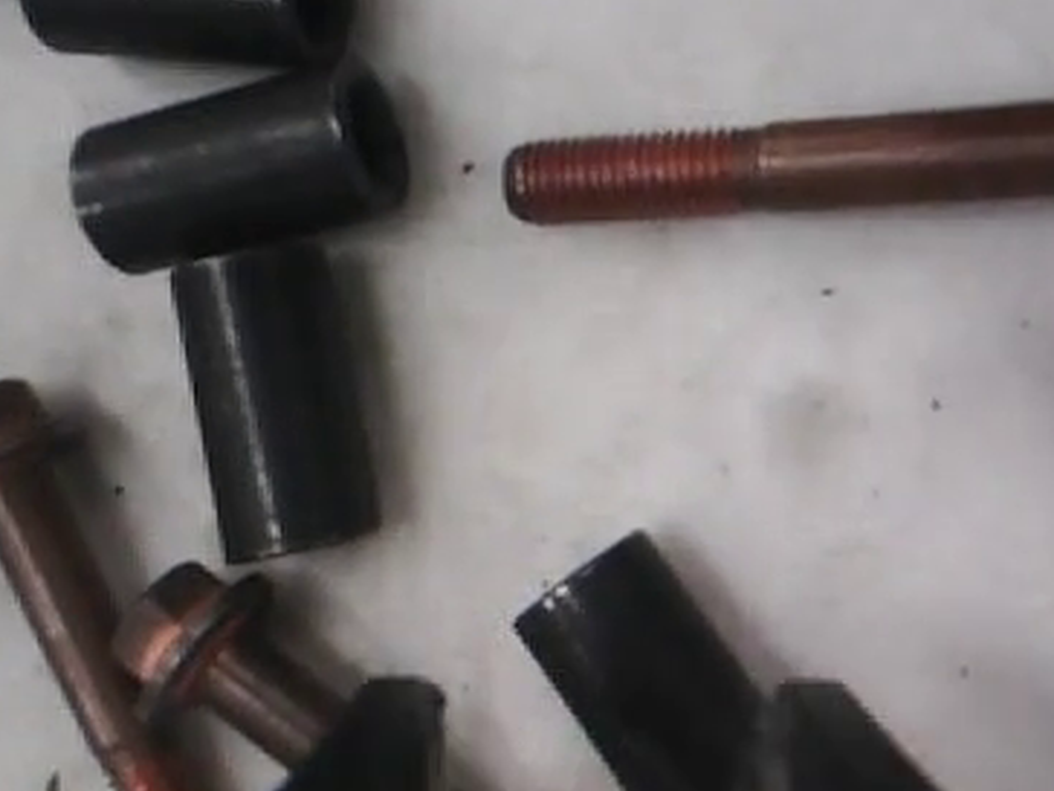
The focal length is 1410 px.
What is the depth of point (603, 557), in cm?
15.1
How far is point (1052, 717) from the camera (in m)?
0.152
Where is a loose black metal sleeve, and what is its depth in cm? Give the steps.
Pixel: (647, 699)
Edge pixels: (604, 758), (740, 664)
Size in pixels = √((740 − 604)² + (758 − 664)²) = 165 px
True size ≈ 1.7 cm
Depth = focal length × true size ÷ size in pixels = 1410 × 1.7 ÷ 165 = 14.5 cm
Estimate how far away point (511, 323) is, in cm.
16.6
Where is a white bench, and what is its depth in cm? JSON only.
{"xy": [988, 508], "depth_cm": 15.3}
